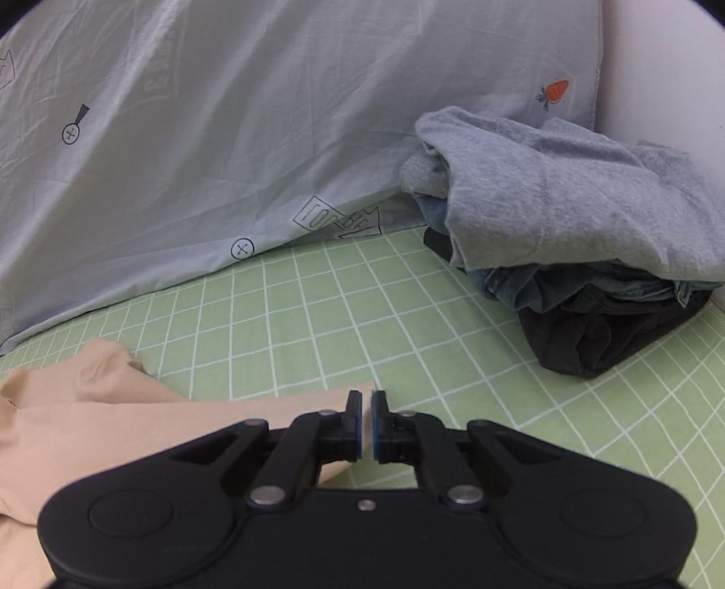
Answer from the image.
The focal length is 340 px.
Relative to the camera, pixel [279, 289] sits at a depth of 35 centimeters.
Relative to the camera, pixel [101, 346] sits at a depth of 28 centimeters.
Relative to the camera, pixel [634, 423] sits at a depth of 19 centimeters.
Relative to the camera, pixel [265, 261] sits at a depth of 39 centimeters.
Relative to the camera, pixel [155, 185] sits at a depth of 32 centimeters.
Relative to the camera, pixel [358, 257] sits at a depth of 38 centimeters.
